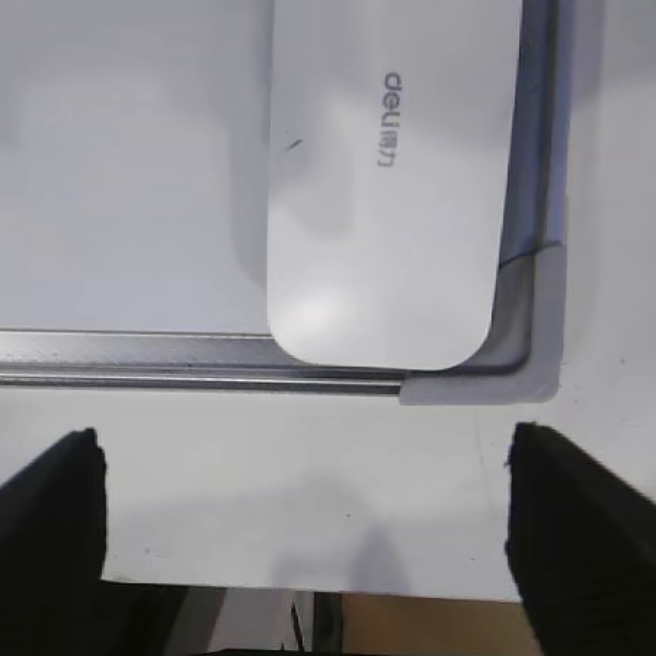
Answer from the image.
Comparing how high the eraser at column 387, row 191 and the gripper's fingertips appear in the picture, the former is higher.
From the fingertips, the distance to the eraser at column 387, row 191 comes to 8.9 centimeters.
